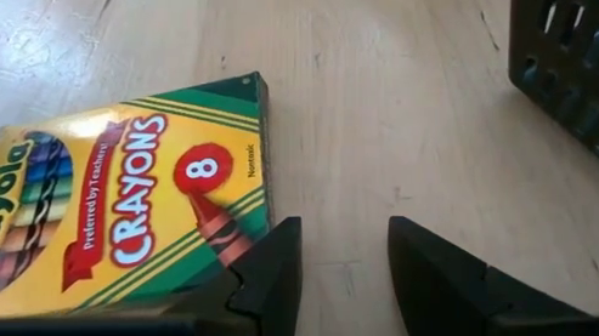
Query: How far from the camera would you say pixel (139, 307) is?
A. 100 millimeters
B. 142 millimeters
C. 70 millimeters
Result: A. 100 millimeters
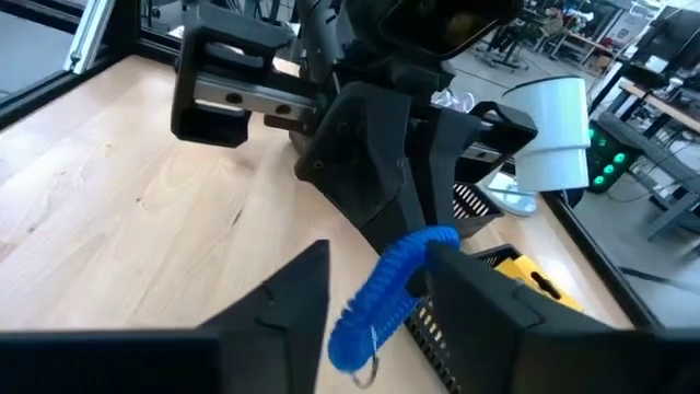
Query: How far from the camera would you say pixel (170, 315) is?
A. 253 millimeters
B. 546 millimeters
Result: A. 253 millimeters
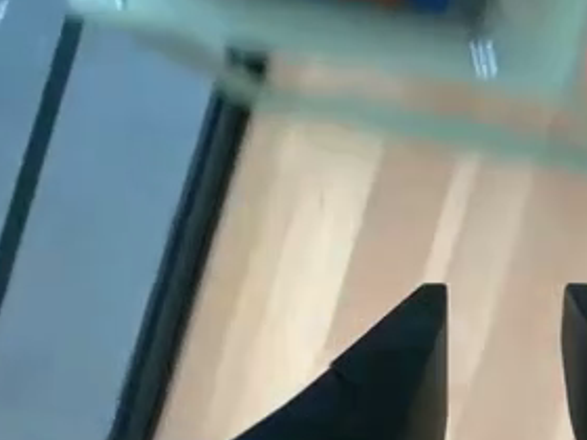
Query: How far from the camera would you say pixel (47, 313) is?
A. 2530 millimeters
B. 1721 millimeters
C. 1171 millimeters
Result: B. 1721 millimeters
